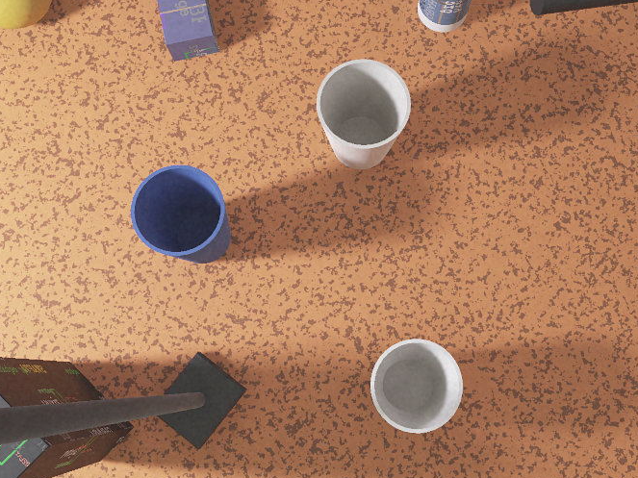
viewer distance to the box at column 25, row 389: 526 millimetres.
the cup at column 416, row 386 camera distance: 660 millimetres.
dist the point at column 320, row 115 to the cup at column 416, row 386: 253 millimetres.
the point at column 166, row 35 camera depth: 693 millimetres.
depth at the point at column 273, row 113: 716 millimetres.
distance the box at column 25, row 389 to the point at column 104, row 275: 180 millimetres.
